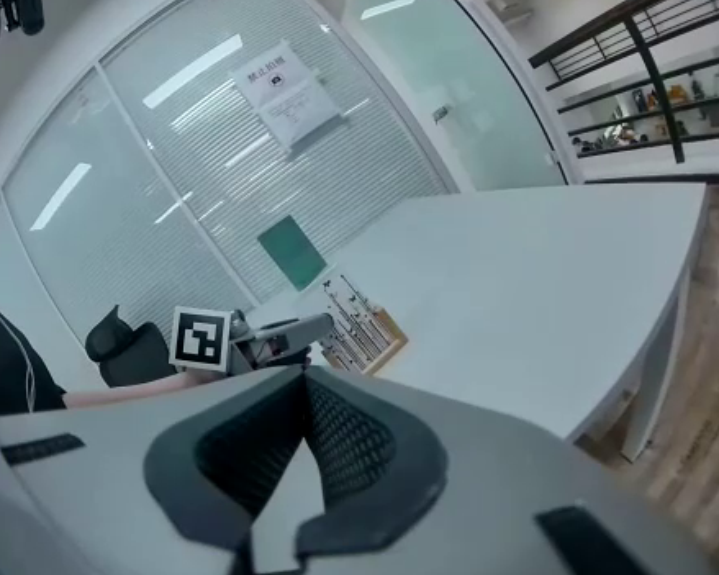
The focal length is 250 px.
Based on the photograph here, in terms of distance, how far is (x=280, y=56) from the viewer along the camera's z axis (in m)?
0.81

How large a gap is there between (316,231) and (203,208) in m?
0.54

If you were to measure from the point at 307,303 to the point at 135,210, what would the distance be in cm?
118.3

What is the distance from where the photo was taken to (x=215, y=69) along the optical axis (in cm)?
76.0

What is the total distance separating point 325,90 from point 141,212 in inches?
41.95

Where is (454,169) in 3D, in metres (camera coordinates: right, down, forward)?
(0.783, -0.904, 1.813)

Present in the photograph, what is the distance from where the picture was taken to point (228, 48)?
74.0cm

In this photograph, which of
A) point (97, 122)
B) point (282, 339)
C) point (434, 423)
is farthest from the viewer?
point (97, 122)

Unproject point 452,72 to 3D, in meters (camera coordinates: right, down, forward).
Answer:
(0.603, -1.198, 1.109)

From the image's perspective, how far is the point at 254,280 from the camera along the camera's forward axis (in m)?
1.09

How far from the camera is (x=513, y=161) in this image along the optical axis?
1.35m

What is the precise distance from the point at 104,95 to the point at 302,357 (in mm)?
1640

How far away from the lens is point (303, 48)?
0.83 meters

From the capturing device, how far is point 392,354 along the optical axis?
1.161ft

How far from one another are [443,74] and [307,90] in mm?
886

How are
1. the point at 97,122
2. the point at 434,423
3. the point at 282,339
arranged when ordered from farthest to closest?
the point at 97,122 > the point at 282,339 > the point at 434,423

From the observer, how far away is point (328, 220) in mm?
1092

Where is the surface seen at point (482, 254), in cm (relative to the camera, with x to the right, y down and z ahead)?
(21.2, -5.1, 41.4)

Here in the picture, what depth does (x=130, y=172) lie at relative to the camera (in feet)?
2.59

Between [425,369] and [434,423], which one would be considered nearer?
[434,423]

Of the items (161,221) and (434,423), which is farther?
(161,221)

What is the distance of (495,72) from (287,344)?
1.89 meters

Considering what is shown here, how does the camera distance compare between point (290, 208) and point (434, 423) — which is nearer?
point (434, 423)
